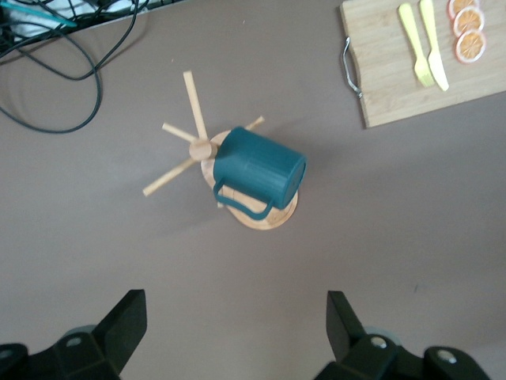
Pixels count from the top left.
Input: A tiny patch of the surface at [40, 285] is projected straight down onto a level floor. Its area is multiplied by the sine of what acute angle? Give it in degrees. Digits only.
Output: 90
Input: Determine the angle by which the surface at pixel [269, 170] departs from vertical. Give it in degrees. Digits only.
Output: 68
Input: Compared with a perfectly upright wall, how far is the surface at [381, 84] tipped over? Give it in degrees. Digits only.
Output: 90
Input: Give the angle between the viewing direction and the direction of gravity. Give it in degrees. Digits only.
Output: 6
